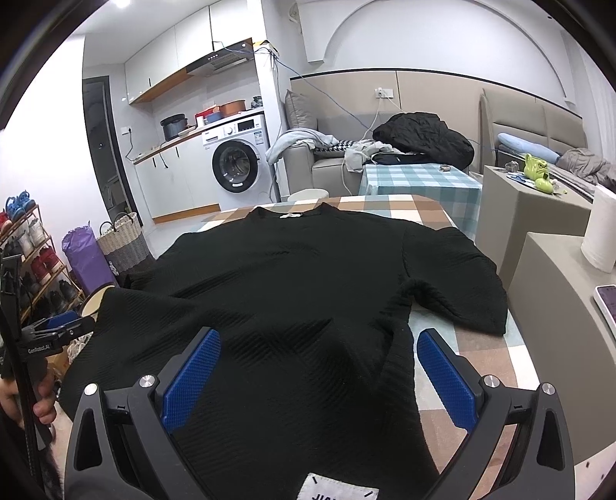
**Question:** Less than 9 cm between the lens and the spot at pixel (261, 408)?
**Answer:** No.

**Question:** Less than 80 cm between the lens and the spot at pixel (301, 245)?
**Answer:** Yes.

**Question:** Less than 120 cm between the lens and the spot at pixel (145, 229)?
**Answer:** No.

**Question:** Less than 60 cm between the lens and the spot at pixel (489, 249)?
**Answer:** No.

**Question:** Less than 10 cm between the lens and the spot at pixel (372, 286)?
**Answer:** No.

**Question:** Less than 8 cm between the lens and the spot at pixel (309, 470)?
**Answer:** No.

